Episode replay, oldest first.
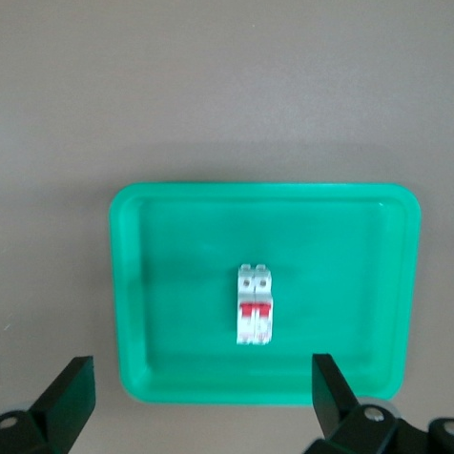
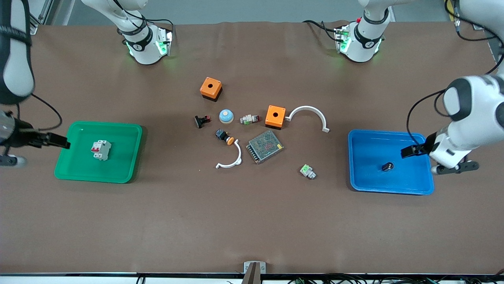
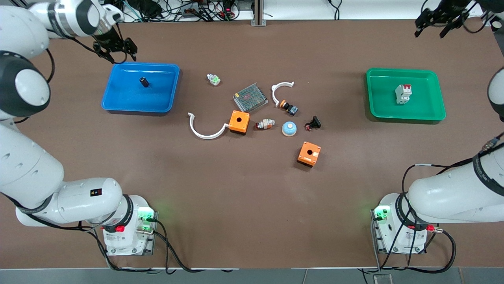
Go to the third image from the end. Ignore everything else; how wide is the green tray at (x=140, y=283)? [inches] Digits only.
13.1
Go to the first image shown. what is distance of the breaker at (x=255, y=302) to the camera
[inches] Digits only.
14.7
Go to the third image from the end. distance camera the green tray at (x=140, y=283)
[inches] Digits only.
17.2
